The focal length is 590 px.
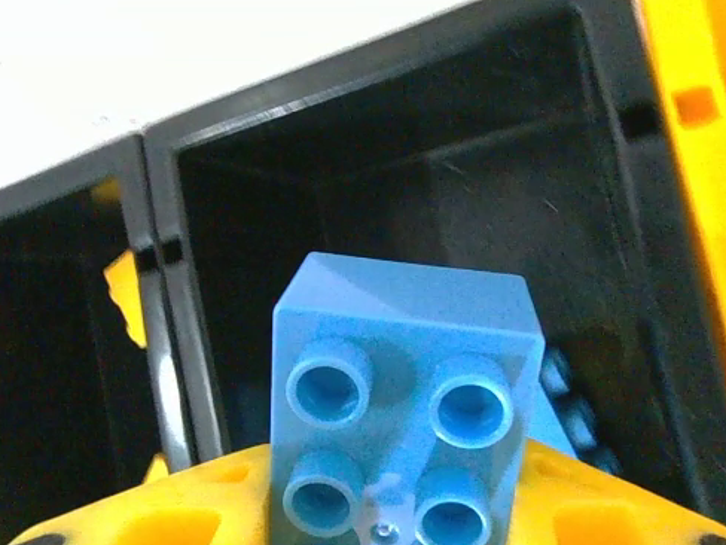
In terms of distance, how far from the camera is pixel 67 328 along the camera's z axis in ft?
0.785

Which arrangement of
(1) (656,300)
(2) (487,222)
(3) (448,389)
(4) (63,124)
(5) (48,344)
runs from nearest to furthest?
1. (3) (448,389)
2. (1) (656,300)
3. (2) (487,222)
4. (5) (48,344)
5. (4) (63,124)

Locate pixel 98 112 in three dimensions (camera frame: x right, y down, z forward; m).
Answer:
(-0.119, -0.073, 0.264)

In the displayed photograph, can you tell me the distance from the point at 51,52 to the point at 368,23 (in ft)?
0.537

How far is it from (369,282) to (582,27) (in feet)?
0.242

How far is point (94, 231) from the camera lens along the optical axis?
0.211 meters

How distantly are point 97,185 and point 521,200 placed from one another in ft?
0.418

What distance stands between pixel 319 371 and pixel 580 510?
3.6cm

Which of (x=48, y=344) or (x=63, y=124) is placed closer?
(x=48, y=344)

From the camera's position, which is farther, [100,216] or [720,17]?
[100,216]

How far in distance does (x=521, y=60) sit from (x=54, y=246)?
180 mm

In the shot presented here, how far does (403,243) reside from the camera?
8.04 inches

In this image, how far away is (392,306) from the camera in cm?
7.1

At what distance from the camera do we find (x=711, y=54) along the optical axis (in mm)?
101

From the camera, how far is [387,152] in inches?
7.44

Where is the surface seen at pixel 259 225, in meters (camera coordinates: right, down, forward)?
(-0.031, -0.014, 0.177)

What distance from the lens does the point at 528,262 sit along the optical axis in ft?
0.615

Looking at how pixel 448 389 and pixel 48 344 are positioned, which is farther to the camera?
pixel 48 344

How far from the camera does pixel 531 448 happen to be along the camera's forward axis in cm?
8.7

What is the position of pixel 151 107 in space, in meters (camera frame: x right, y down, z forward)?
(-0.092, -0.071, 0.253)

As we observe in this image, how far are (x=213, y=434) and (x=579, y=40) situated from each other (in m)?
0.123

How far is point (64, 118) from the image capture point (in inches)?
10.74

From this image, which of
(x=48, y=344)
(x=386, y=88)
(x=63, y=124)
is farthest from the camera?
(x=63, y=124)
